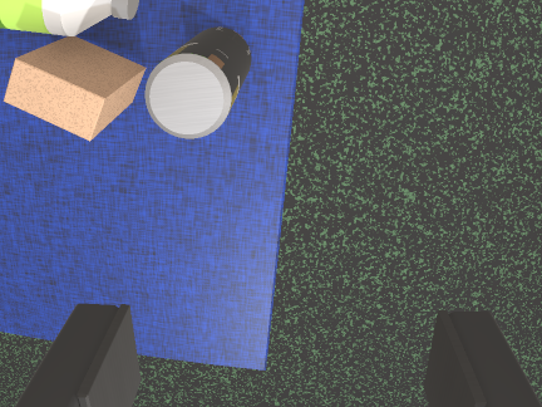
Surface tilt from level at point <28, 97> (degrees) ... 0
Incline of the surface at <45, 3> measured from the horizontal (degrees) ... 9
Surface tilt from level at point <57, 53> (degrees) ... 90
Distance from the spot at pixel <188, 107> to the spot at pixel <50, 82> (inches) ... 4.3
